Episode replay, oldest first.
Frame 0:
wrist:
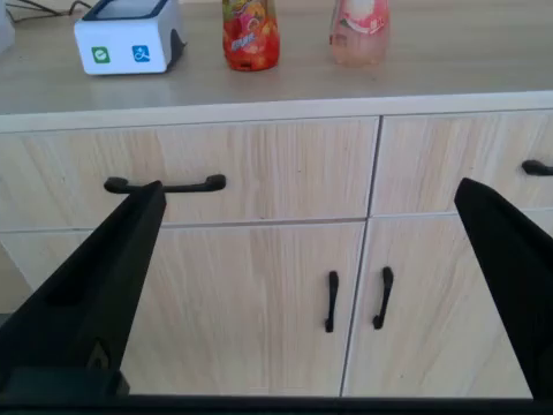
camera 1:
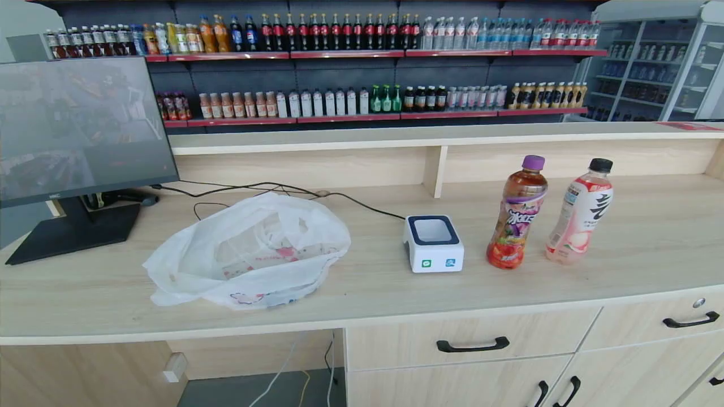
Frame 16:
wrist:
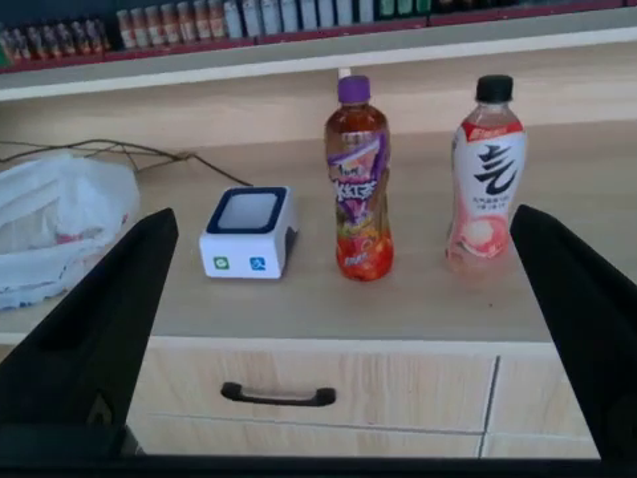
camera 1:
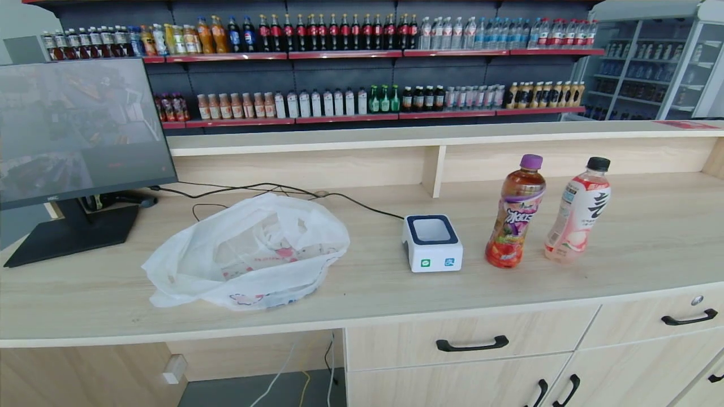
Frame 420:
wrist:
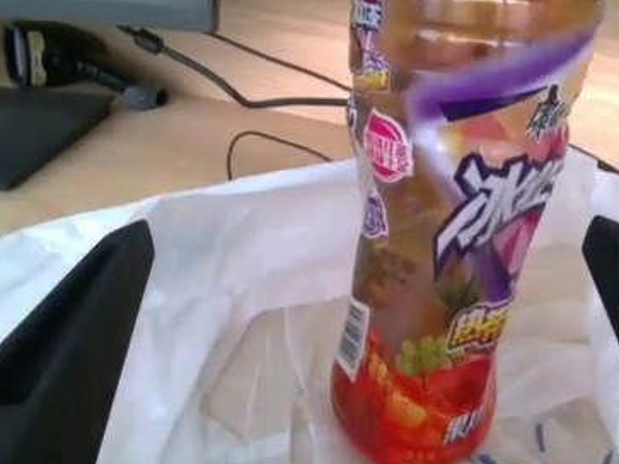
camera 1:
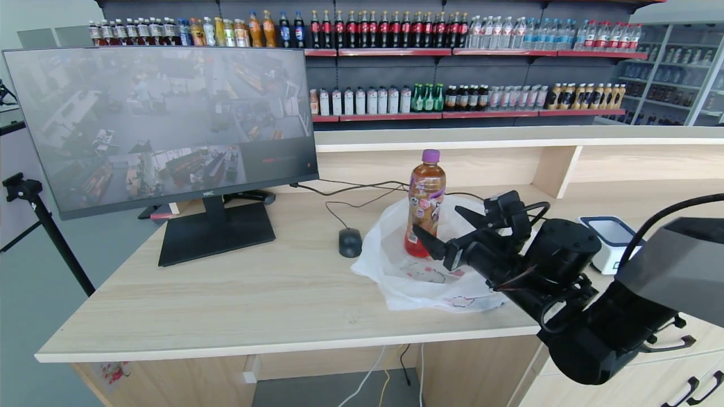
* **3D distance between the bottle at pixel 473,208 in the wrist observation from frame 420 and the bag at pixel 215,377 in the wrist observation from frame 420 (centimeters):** 13.8
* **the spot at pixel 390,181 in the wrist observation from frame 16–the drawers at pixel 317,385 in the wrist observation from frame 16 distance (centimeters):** 32.8
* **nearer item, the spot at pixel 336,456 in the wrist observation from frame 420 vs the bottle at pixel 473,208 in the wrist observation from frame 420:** bottle at pixel 473,208 in the wrist observation from frame 420
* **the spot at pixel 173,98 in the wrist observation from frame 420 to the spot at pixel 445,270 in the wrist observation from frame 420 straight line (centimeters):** 45.5
